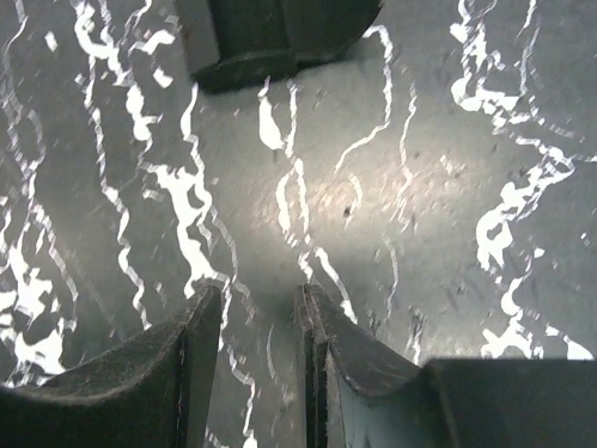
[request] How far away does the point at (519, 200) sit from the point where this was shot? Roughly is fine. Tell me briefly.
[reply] 23 cm.
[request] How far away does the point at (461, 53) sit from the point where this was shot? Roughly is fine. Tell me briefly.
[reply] 24 cm.
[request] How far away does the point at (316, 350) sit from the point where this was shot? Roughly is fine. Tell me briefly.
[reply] 10 cm.
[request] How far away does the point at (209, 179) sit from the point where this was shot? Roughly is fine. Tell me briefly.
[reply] 25 cm.
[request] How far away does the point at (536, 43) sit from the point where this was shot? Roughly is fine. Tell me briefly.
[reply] 24 cm.
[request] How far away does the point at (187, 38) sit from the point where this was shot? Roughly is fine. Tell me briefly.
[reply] 22 cm.
